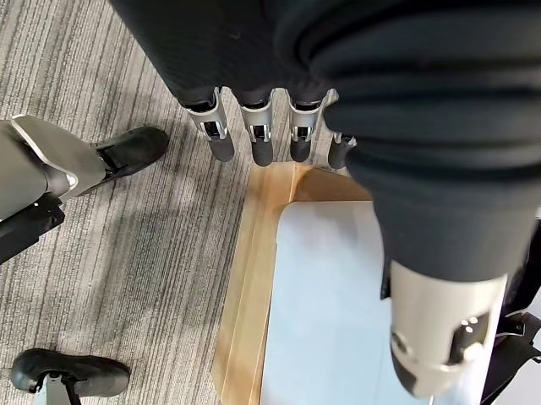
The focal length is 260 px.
Out of the spot at [437, 379] and the spot at [254, 165], which is closer in? spot at [437, 379]
Could you check which is nearer to the camera, the spot at [272, 337] or the spot at [232, 15]? spot at [232, 15]
300 millimetres — is the spot at [252, 256] closer than that to the camera? no
Kindly provide the distance between the spot at [56, 44] and the spot at [254, 165]. Give it in mm. Digits only. 385
What's the distance to the spot at [214, 233] from the camera position in mm? Digits only. 538
